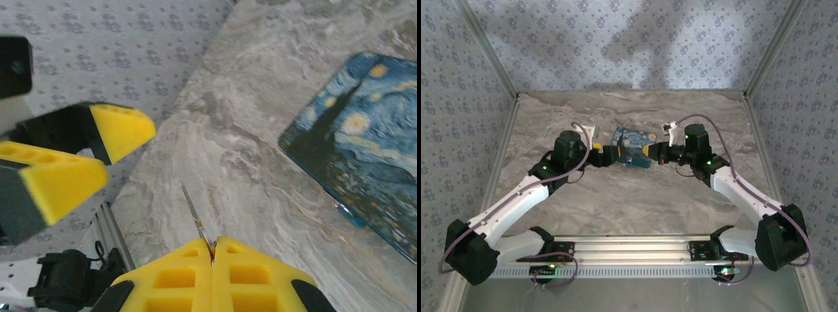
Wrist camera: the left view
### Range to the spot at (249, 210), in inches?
Approximately 14.2 in.

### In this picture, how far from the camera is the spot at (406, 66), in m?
Approximately 0.215 m.

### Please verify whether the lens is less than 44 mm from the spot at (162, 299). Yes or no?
No.

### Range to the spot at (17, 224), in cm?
Approximately 13.1 cm.

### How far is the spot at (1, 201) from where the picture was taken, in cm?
Approximately 13.0 cm.

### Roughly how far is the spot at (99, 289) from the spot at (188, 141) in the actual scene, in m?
Approximately 0.327 m.

